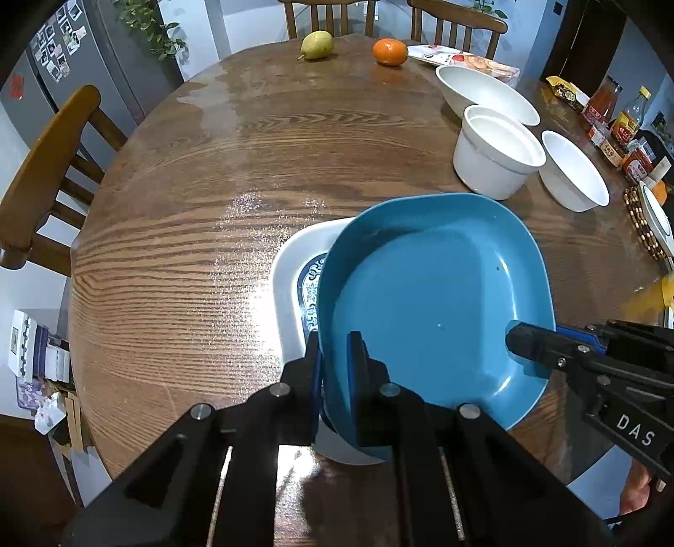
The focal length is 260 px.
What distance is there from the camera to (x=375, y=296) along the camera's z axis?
5.22 inches

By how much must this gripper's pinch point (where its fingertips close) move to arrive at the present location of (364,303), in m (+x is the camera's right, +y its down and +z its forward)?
(0.013, -0.020, 0.001)

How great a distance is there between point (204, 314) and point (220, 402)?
65mm

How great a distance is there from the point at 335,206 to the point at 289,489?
21.4 centimetres

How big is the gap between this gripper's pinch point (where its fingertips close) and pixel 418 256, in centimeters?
6.4

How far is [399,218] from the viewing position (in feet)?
0.445

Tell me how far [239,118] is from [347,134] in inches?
5.74

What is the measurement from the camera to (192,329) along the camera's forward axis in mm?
166

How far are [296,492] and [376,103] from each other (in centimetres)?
39.7

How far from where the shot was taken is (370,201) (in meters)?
0.208

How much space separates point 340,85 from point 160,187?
27.4cm

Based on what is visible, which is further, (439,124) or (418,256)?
(439,124)

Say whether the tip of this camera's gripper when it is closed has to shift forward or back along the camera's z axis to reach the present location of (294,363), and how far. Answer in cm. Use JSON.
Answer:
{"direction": "back", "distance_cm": 3.4}

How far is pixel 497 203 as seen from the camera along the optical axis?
122 mm

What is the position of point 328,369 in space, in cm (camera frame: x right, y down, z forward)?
(-0.5, 4.5, 11.6)

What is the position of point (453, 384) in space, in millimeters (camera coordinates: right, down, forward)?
(62, 59, 121)

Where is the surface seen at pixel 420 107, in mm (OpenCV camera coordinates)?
(107, -219, 274)

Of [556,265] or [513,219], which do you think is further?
[556,265]

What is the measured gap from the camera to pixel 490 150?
15.9cm

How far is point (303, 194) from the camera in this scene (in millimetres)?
212

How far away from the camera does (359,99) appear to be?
0.914 feet

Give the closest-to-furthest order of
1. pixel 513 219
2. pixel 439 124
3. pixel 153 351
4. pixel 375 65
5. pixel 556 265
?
pixel 513 219, pixel 153 351, pixel 556 265, pixel 439 124, pixel 375 65

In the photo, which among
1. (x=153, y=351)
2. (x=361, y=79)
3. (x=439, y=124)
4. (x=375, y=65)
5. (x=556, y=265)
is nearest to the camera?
(x=153, y=351)

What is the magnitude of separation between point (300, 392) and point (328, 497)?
4.37 inches

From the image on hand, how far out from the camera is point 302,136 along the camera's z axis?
24.5 cm

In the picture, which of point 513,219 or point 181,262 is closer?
point 513,219

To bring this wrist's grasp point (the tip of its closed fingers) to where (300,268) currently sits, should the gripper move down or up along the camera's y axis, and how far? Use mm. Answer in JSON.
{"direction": "up", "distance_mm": 39}
